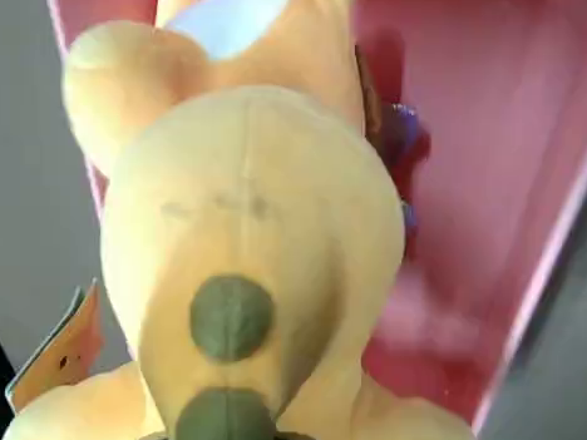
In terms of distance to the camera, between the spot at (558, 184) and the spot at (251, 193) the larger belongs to the spot at (558, 184).
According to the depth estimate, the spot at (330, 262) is 12.6 centimeters from the camera.
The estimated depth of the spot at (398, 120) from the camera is 28.9 centimeters.
